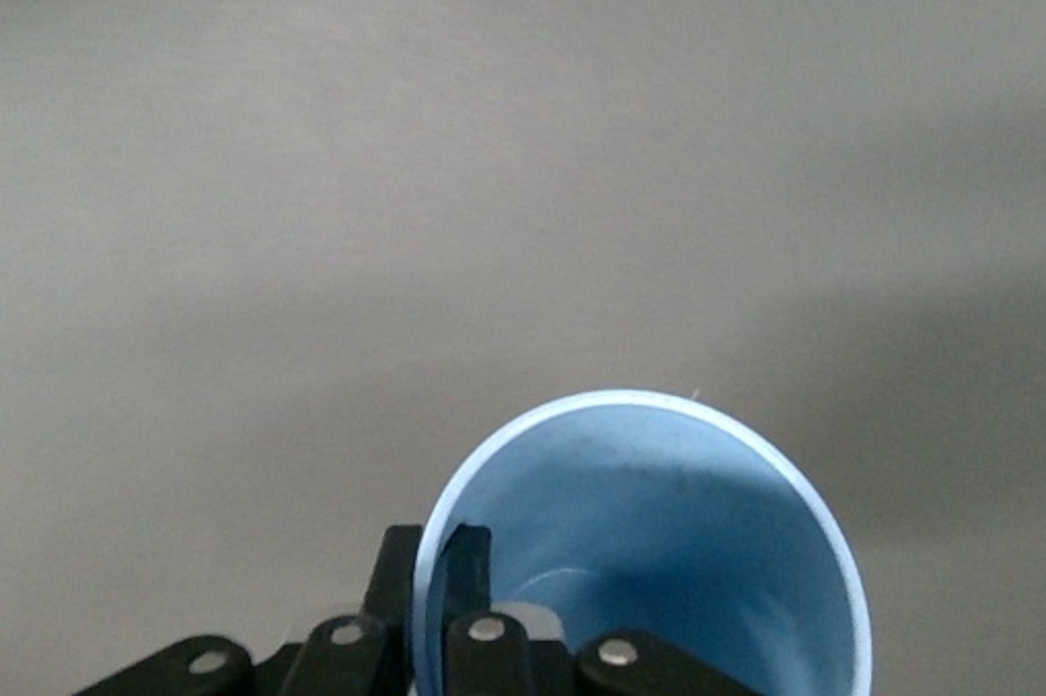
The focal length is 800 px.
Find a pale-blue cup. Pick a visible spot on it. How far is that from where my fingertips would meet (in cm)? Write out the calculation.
Where the fingertips would meet: at (439, 607), depth ≈ 16.4 cm
Pale-blue cup: at (636, 508), depth ≈ 19.4 cm
Forward = object depth − fingertip depth = 19.4 − 16.4 = 3.0 cm
Right of the fingertips ≈ 4.6 cm
Down from the fingertips ≈ -1.3 cm
Distance = √(forward² + right² + down²) = √(3.0² + 4.6² + (-1.3)²) = 5.6 cm
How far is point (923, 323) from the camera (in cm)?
29.5
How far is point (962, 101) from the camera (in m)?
0.271
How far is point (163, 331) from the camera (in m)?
0.395
